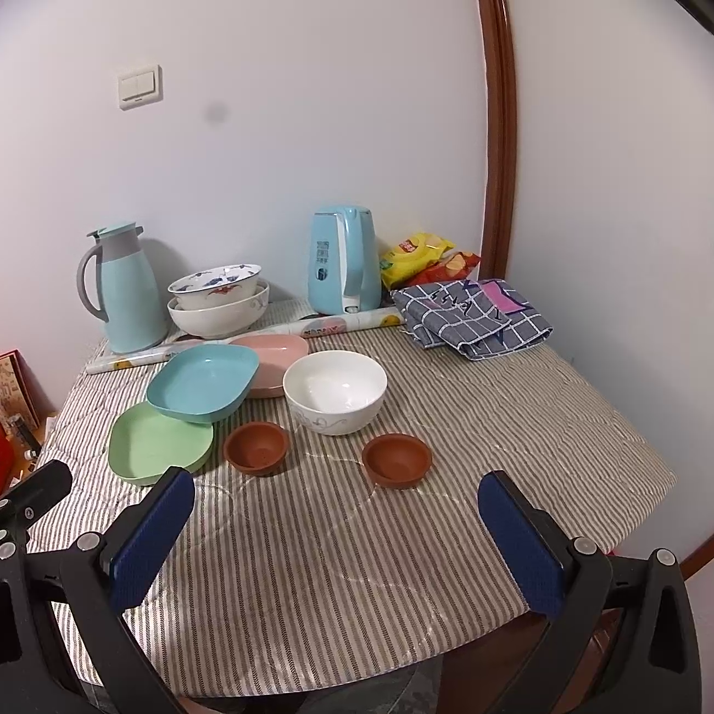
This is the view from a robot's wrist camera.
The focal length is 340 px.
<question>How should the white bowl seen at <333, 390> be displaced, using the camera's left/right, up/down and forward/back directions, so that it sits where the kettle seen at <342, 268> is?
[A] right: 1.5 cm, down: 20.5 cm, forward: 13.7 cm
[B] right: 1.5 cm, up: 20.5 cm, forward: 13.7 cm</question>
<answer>B</answer>
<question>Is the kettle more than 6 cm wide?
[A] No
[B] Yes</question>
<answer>B</answer>
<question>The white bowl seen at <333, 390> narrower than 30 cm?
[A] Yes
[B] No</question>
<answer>A</answer>
